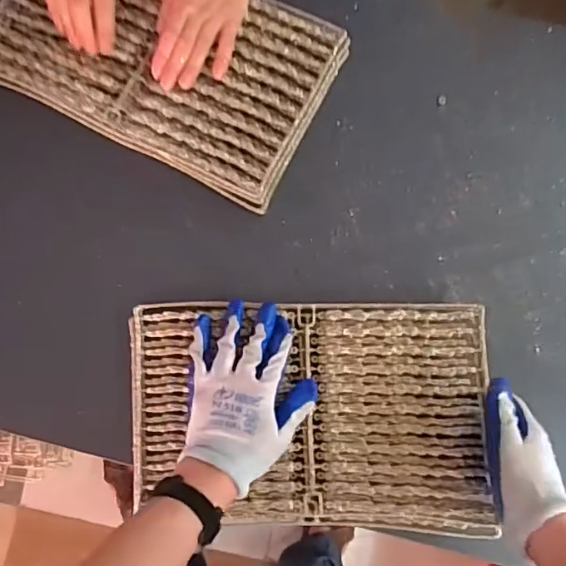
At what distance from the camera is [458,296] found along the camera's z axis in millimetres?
603

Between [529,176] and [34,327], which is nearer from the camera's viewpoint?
[34,327]

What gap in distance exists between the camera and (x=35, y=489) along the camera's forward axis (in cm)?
118.1

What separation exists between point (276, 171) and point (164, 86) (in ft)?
0.484

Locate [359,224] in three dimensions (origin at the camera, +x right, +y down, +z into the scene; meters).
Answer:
(0.083, -0.063, 0.596)

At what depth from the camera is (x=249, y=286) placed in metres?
0.580

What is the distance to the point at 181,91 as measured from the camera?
57.0 centimetres

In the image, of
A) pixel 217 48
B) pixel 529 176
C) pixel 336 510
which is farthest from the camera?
pixel 529 176

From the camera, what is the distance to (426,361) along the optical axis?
557mm

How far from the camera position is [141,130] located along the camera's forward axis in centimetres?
55.9

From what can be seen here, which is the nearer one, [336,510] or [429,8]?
[336,510]

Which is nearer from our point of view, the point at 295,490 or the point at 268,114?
the point at 295,490

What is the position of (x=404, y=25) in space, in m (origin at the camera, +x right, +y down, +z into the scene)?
(0.134, -0.286, 0.628)

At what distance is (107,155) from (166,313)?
179 mm

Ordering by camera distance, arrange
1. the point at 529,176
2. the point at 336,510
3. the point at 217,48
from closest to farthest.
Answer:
the point at 336,510, the point at 217,48, the point at 529,176

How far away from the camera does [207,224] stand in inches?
22.52

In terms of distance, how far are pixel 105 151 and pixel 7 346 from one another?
23.1cm

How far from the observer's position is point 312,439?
53.5cm

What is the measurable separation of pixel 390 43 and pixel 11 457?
0.887m

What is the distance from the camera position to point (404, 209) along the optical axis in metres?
0.608

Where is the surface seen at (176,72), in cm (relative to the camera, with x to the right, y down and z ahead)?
(-11.3, -21.9, 56.2)

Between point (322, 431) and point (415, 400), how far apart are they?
0.326 ft

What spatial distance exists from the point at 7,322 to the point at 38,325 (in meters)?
0.031
